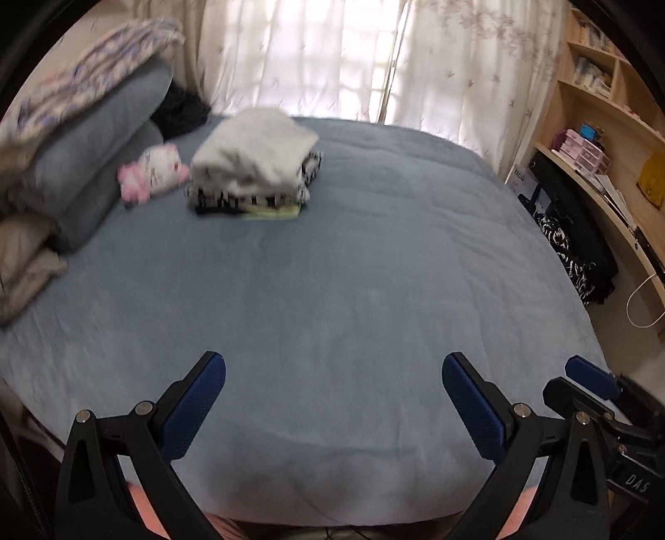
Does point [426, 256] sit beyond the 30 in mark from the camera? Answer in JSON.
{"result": false}
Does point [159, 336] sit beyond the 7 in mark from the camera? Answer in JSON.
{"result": true}
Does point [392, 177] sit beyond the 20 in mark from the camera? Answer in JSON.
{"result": true}
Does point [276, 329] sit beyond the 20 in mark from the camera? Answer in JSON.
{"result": false}
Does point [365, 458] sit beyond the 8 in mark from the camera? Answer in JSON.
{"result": true}
